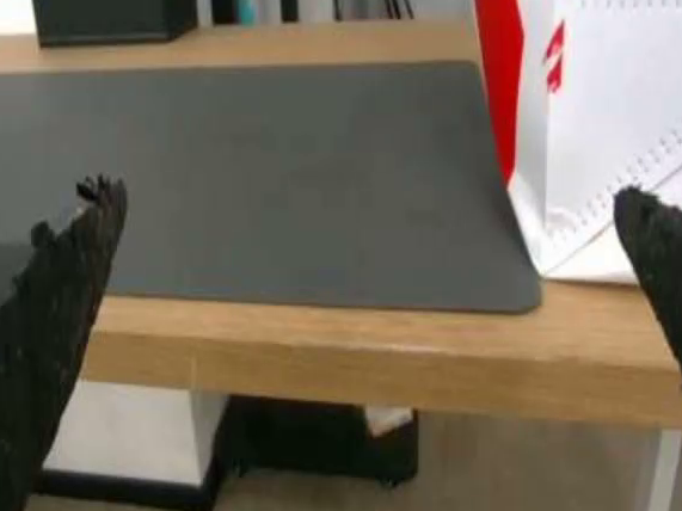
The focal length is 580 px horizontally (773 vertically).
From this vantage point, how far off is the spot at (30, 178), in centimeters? About 43cm from the camera.
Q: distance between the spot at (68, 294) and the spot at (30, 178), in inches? About 15in.
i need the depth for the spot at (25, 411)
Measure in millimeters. It's roughly 89mm from the lens.
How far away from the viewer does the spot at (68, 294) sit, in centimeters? Maybe 10cm.
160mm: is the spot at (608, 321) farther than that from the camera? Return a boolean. true
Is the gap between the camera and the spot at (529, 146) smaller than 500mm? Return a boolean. true
